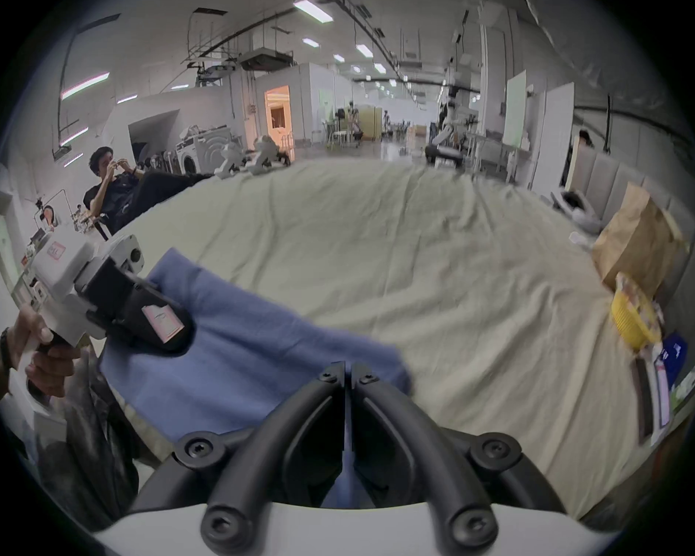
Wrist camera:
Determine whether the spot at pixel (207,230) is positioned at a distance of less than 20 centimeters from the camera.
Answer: No
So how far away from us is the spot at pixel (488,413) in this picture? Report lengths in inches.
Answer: 5.1 inches
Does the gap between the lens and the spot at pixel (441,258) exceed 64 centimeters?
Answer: No
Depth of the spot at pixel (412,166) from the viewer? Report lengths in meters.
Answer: 0.771 meters
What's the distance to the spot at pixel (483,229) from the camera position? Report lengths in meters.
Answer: 0.366 meters
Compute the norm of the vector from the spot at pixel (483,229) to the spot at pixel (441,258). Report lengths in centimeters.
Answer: 17.5 centimeters
